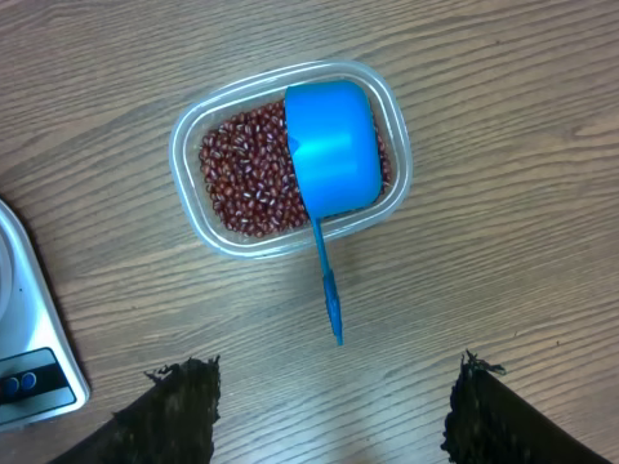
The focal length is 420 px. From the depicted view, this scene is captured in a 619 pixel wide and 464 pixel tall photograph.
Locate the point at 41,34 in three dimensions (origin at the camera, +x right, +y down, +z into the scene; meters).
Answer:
(-0.211, -0.157, 0.345)

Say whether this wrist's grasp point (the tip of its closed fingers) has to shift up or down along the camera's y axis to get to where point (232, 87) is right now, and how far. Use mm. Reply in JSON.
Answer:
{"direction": "up", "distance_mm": 131}

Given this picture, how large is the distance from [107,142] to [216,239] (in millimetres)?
142

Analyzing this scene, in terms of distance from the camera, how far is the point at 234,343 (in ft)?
1.231

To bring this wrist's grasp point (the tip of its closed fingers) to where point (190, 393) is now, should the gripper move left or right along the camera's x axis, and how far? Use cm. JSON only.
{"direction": "left", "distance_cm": 2.9}

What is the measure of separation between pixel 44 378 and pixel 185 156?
8.99 inches

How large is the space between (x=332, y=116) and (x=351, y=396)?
26.5 centimetres

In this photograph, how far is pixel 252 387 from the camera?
38.0cm

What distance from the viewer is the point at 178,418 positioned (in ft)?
0.239

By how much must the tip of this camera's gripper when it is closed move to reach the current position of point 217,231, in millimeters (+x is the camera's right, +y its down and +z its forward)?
(-71, -35, 207)

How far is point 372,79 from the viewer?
0.277m

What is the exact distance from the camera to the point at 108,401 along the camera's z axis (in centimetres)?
38.2

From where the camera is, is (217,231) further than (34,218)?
No

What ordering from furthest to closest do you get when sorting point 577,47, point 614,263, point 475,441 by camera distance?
1. point 614,263
2. point 577,47
3. point 475,441

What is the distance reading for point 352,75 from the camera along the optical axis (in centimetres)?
28.0

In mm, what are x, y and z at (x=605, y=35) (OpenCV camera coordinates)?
(257, -171, 341)

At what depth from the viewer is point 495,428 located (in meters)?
0.070

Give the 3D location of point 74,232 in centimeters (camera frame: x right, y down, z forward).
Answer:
(-19.5, 0.1, 36.4)

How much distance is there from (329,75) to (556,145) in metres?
0.218

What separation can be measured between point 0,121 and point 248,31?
0.212 m

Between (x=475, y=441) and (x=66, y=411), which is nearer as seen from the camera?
(x=475, y=441)

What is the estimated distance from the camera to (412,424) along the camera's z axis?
38.5 centimetres

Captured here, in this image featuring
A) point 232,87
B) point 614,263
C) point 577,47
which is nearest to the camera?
point 232,87

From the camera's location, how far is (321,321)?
1.223 feet

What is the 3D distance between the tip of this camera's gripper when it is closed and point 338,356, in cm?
29.3

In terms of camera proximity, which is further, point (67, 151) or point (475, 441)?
point (67, 151)

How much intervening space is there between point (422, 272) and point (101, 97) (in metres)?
0.306
